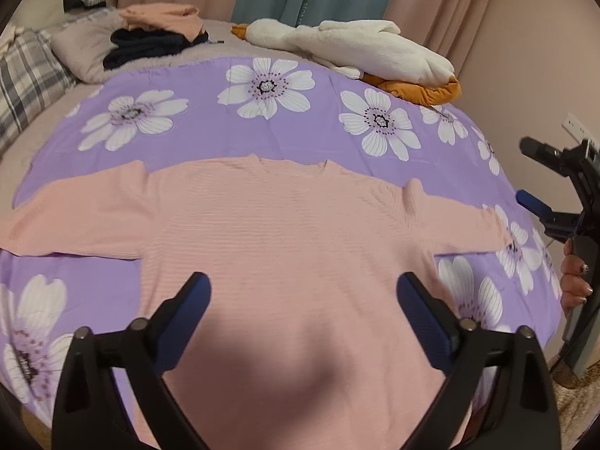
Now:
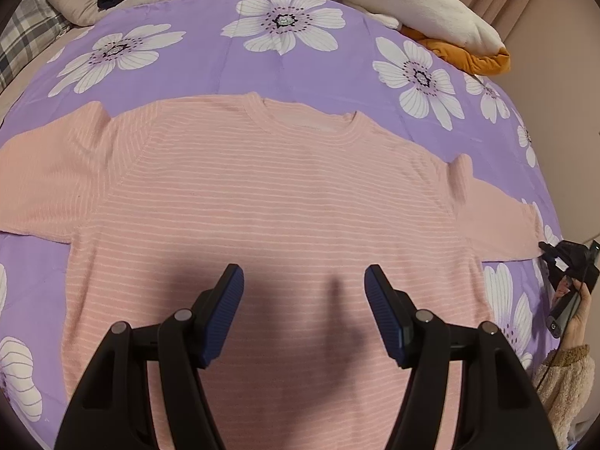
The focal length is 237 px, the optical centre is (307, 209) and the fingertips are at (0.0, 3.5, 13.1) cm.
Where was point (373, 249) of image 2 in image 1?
[348, 257]
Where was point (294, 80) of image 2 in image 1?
[280, 140]
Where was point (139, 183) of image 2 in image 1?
[187, 219]
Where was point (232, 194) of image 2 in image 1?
[251, 225]
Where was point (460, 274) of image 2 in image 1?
[415, 267]
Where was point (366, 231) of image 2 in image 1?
[342, 244]
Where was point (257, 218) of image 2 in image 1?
[268, 237]
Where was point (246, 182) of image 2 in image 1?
[258, 216]
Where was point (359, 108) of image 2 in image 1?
[329, 157]
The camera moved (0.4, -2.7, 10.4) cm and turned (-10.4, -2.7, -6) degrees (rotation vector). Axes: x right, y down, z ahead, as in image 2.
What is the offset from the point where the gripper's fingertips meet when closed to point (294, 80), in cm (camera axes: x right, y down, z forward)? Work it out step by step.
Match in image 1: (280, 140)
Lens distortion: too large to triangulate
Depth by eye ≈ 28.1 cm
Right of the camera ≈ -1.7 cm
Down from the camera ≈ -17.0 cm
Offset = (right, down, depth) - fingertips = (-1.7, -17.0, 28.1) - (0.0, 3.5, 13.1) = (-1.7, -20.5, 15.0) cm
Is that point where the fingertips would close? no
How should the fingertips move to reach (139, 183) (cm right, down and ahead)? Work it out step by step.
Match in image 1: (187, 219)
Lens distortion: too large to triangulate
Depth by eye ≈ 14.9 cm
Right of the camera ≈ -13.0 cm
Down from the camera ≈ -2.0 cm
Offset = (right, down, depth) - fingertips = (-13.0, -2.0, 14.9) - (0.0, 3.5, 13.1) = (-13.0, -5.5, 1.8) cm
Is that point where the fingertips would close? no
